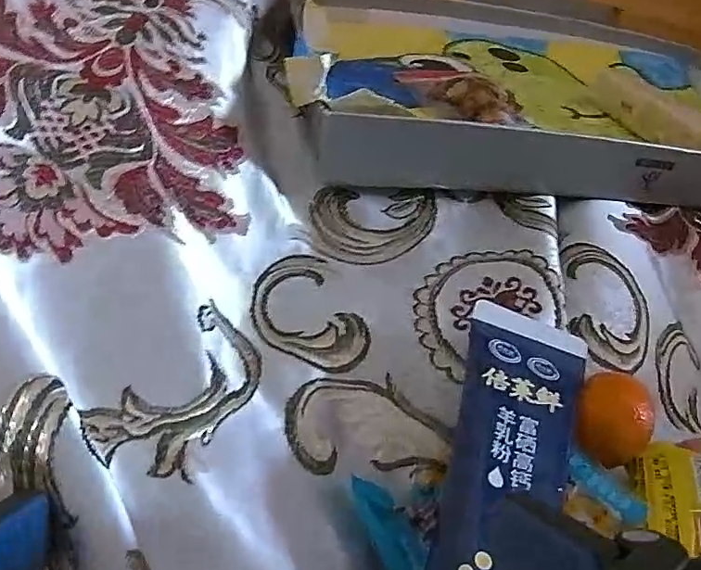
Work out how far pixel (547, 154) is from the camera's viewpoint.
31.2 cm
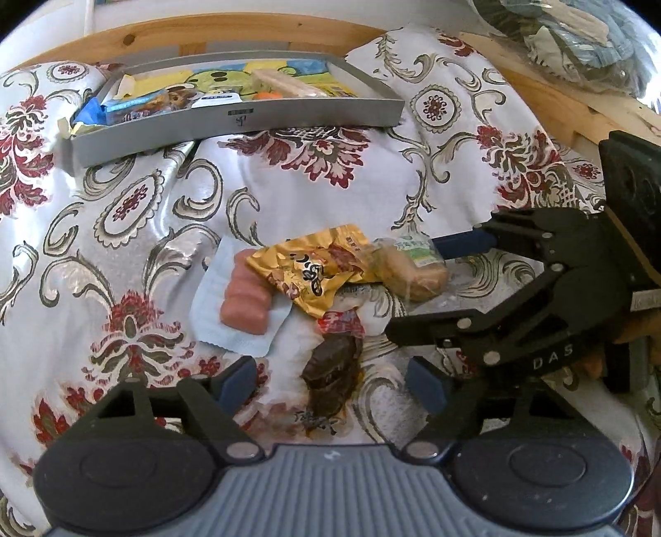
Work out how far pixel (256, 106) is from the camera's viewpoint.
24.0 cm
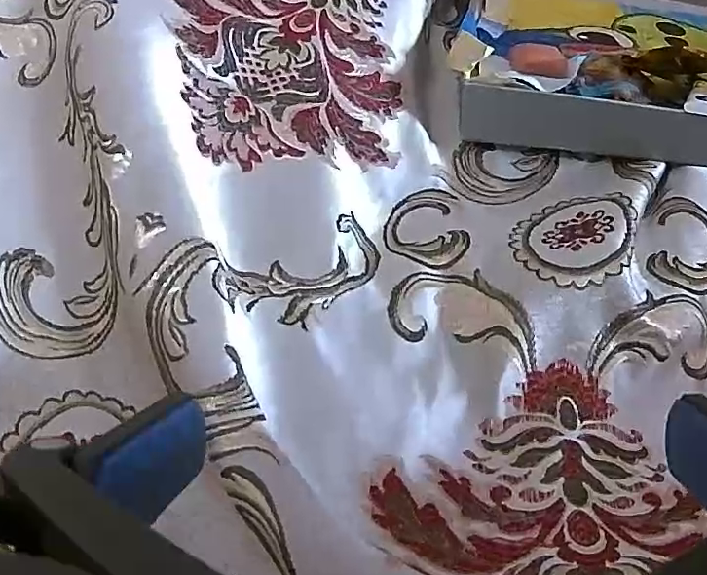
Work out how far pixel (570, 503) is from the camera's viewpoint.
25.1 cm
